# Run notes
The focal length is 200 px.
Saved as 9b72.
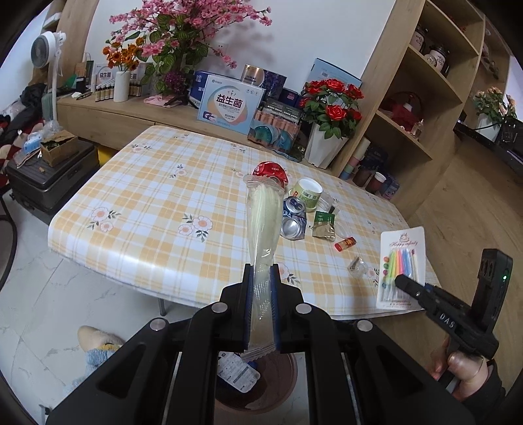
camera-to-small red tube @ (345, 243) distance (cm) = 48.7
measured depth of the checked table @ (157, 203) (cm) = 37.7
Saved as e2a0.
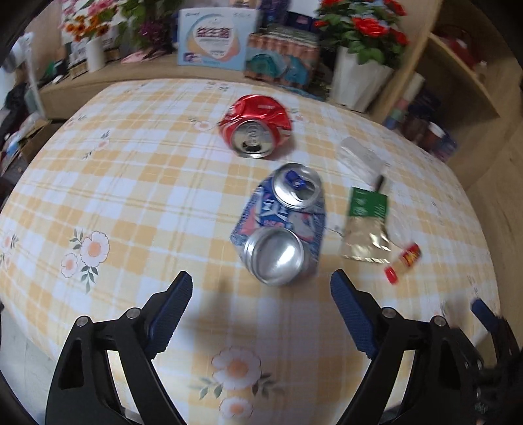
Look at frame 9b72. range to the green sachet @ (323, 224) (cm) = 48.7
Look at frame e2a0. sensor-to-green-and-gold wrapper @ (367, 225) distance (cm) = 20.2
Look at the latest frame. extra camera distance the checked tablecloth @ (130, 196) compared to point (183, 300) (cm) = 9.4
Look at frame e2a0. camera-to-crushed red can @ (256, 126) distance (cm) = 21.3
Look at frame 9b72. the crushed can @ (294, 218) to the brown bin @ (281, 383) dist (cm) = 47.5
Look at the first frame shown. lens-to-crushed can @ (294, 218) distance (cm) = 47.1
